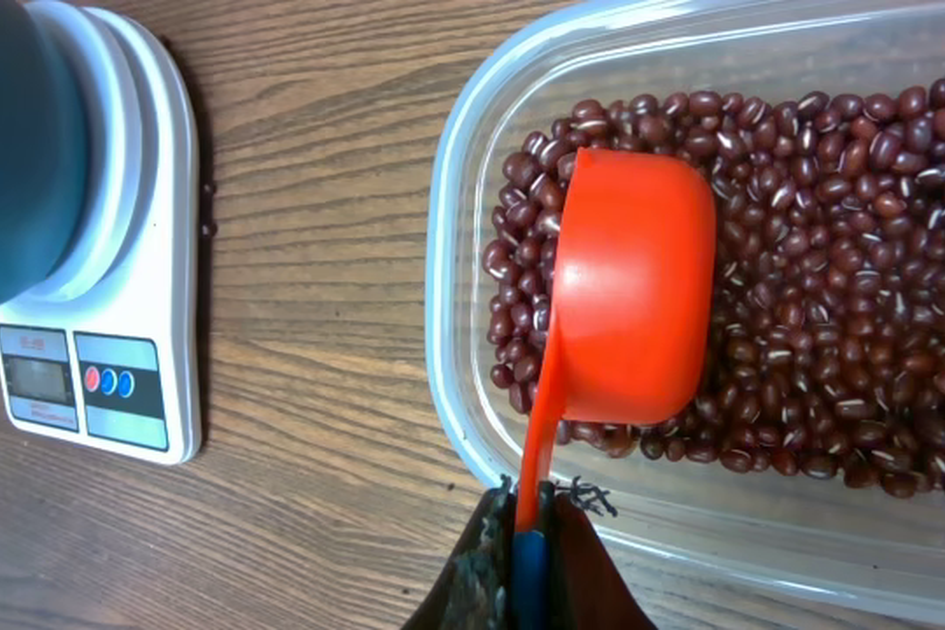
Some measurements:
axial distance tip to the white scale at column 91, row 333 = 0.18m
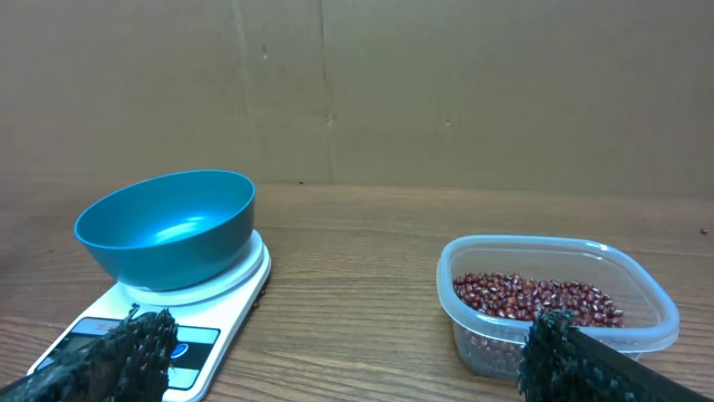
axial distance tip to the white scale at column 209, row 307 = 0.20m
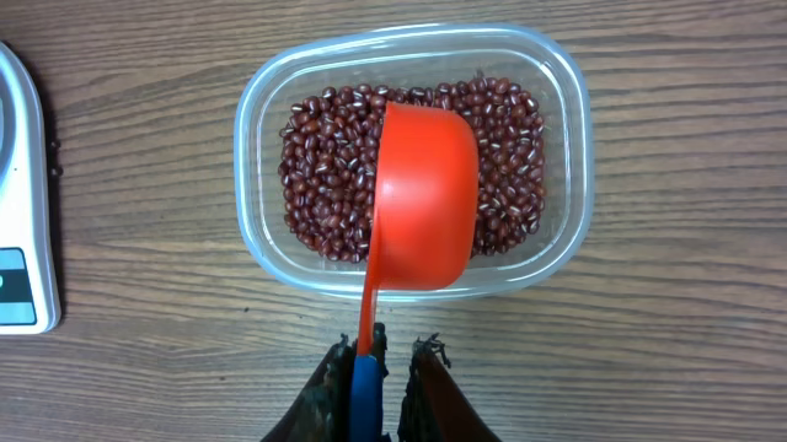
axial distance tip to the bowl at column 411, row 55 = 0.13m
